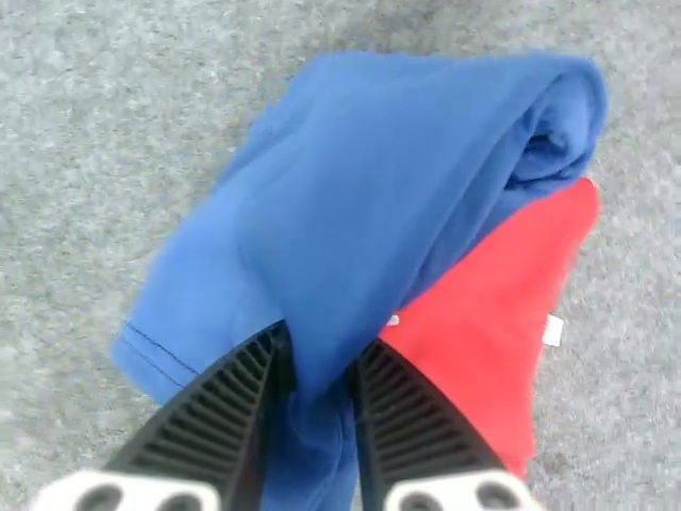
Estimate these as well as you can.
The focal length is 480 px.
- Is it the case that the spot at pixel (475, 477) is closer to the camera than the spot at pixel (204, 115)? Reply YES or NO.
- YES.
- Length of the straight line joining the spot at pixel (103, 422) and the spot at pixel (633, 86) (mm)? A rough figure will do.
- ~332 millimetres.
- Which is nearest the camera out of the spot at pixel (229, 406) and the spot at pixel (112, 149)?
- The spot at pixel (229, 406).
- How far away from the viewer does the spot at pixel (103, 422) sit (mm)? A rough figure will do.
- ~242 millimetres.
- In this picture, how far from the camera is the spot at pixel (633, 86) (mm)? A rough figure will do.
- ~265 millimetres.
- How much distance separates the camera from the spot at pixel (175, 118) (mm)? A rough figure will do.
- ~245 millimetres.
